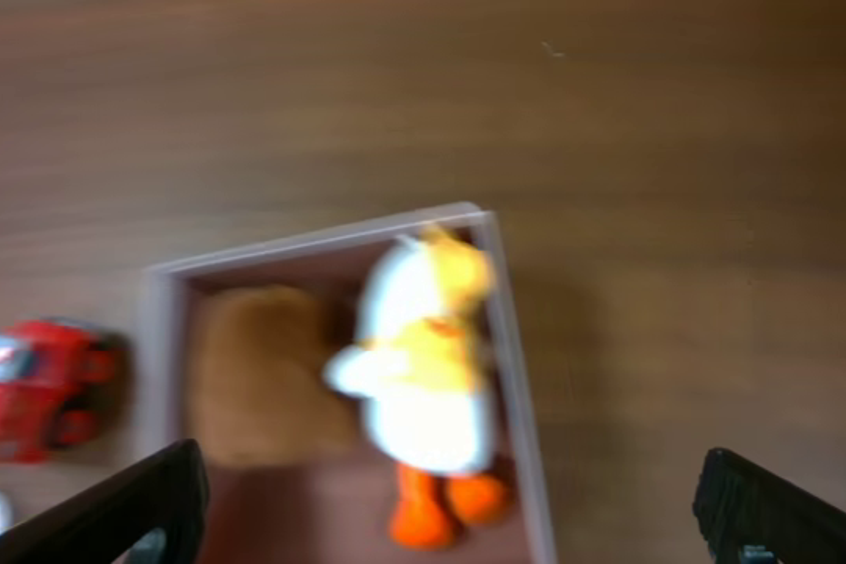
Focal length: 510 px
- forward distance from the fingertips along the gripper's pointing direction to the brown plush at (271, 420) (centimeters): 14.3
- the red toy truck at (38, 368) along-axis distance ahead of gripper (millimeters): 198
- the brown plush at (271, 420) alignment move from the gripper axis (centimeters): 10.2 left, 11.0 down
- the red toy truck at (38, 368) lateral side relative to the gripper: left
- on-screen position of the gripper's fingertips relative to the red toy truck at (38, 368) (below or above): below
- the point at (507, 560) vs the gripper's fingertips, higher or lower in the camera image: lower
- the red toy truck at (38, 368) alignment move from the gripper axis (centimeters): 27.4 left, 11.6 down
